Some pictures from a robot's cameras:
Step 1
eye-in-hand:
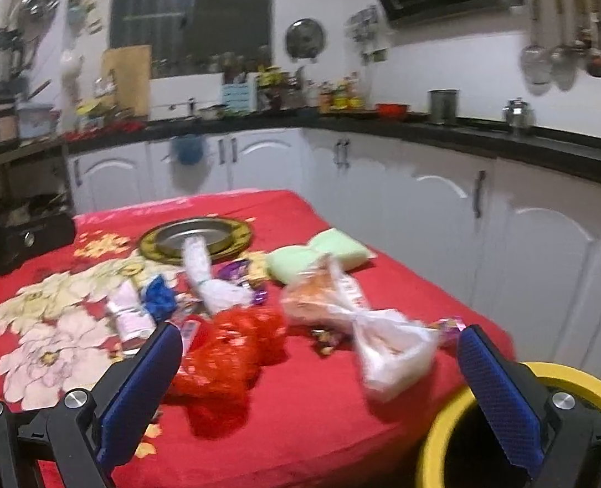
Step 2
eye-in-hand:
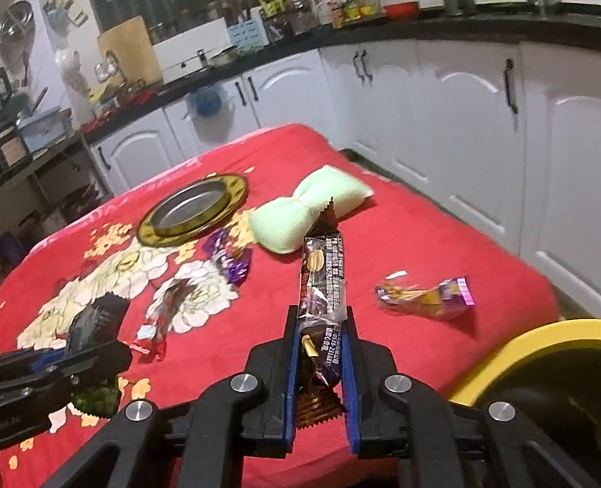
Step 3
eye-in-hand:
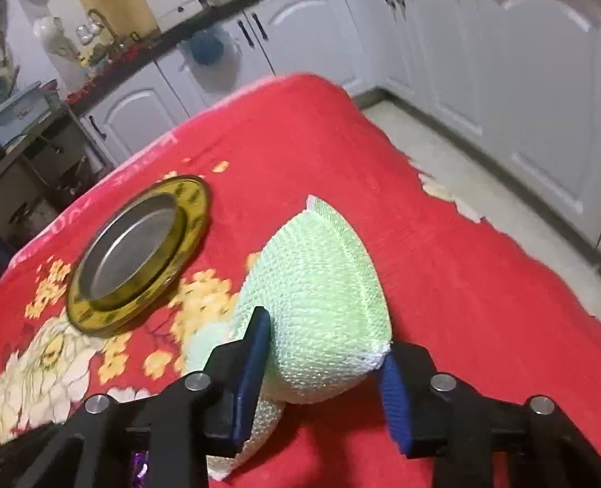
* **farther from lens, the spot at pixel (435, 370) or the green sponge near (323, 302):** the green sponge near (323, 302)
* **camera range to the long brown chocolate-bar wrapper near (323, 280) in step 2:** 11.7 cm
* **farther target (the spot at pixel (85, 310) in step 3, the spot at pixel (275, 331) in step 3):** the spot at pixel (85, 310) in step 3
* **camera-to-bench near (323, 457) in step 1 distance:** 21.7 cm
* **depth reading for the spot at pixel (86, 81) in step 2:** 167.0 cm
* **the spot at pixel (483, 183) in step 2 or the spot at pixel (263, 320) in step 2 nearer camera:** the spot at pixel (263, 320) in step 2
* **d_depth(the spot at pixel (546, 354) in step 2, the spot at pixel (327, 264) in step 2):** 10.3 cm
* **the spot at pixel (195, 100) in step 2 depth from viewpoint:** 146.1 cm
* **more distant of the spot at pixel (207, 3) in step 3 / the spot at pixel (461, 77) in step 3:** the spot at pixel (207, 3) in step 3
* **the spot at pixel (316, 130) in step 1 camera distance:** 164.9 cm
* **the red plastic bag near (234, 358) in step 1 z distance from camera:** 25.5 cm
